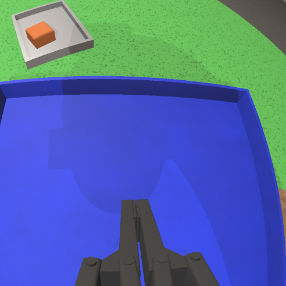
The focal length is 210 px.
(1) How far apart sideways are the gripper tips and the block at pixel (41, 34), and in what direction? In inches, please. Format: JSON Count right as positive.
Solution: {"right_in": -3.9}
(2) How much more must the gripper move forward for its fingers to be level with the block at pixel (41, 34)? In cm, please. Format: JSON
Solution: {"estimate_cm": 12.0}
